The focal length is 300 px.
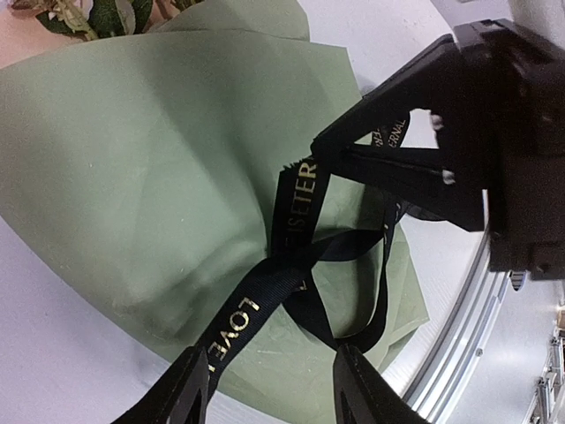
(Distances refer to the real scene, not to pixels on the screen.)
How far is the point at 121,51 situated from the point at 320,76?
134mm

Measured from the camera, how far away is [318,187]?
15.1cm

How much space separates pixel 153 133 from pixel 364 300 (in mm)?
174

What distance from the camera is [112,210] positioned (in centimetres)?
13.0

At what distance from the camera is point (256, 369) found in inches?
6.49

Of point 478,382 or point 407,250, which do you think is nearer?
point 407,250

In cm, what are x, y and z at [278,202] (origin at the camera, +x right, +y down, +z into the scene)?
(0.2, -0.2, 16.2)

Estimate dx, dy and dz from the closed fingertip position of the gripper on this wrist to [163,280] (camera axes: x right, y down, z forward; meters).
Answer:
(-0.057, -0.014, 0.050)

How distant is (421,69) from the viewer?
79mm

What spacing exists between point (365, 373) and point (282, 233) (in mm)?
104

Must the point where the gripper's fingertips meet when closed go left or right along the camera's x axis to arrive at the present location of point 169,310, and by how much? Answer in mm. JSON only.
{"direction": "left", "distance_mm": 56}

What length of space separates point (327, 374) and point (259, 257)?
10.0cm

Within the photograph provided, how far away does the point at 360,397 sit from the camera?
0.215 feet

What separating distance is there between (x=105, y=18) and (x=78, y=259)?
0.162 m

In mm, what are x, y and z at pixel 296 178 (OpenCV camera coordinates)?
(11, -14, 150)

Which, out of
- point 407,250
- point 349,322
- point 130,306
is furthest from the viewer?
point 407,250

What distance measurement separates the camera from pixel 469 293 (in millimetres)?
309

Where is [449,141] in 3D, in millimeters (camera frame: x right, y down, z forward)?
(57, -21, 85)

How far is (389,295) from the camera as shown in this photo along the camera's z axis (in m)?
0.214

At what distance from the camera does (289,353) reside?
0.175 meters

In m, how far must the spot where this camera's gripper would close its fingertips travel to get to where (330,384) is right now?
0.125

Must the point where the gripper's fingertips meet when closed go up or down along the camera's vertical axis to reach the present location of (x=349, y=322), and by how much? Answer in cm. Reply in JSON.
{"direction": "down", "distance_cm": 2.9}

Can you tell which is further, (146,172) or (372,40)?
(372,40)

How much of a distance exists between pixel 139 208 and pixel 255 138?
2.92 inches

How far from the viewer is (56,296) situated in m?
0.148

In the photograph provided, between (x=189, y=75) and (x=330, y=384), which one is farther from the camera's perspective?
(x=330, y=384)

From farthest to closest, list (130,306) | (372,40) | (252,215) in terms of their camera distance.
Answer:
(372,40) > (252,215) > (130,306)
